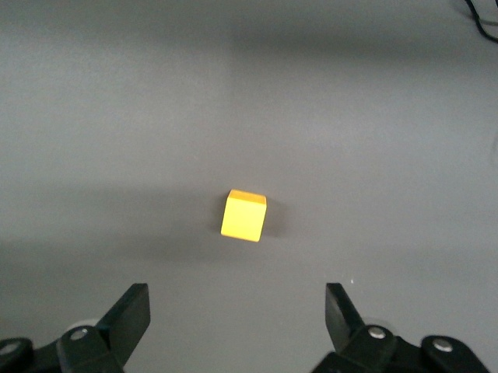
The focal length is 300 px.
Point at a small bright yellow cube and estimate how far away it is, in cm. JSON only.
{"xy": [246, 207], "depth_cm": 37.5}
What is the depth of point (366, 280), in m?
0.444
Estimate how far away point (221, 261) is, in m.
0.441
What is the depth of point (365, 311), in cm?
45.3
